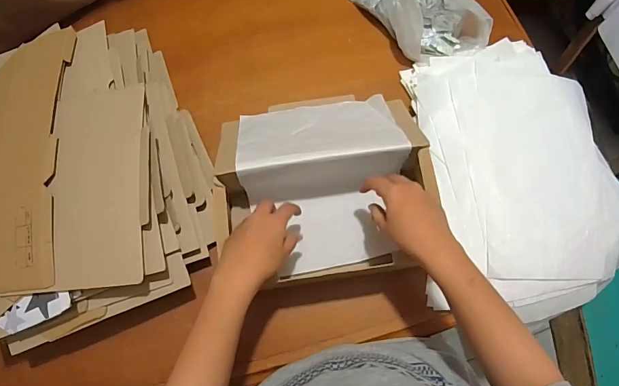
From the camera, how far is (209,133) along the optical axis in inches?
23.54

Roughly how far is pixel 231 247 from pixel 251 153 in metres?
0.141

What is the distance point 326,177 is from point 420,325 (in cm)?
24.8

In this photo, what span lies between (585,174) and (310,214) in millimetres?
432

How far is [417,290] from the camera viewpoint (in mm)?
541

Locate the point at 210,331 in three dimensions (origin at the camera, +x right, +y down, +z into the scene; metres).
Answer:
(-0.094, 0.127, 0.369)

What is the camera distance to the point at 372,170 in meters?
0.603

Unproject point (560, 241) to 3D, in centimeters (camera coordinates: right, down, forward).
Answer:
(36.1, 6.1, 52.2)

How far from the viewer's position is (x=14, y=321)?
0.434 metres

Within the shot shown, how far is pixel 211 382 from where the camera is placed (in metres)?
0.355

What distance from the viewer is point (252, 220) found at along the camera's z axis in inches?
17.82

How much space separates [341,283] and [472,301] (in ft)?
0.684

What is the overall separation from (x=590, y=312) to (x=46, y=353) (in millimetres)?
953

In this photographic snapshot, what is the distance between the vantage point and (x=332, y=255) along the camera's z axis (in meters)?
0.555

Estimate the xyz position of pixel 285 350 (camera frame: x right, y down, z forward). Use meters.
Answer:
(-0.033, 0.210, 0.531)

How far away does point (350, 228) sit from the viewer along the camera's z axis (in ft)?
1.860

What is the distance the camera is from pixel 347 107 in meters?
0.592
